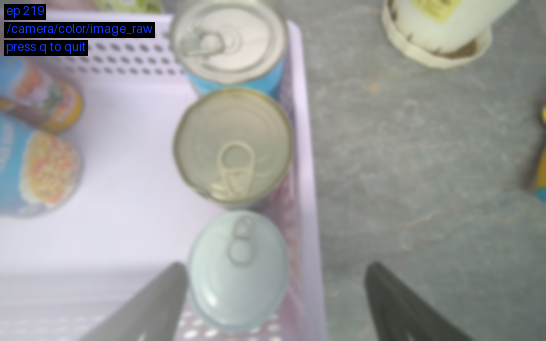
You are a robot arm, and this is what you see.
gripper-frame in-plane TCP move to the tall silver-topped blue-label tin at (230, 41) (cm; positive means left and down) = (3, -10)
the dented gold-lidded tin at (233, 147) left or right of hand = left
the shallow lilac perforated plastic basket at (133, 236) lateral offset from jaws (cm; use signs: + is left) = 15
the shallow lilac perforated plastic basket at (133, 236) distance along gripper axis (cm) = 8
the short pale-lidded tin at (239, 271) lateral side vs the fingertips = left
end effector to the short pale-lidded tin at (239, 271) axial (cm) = 3
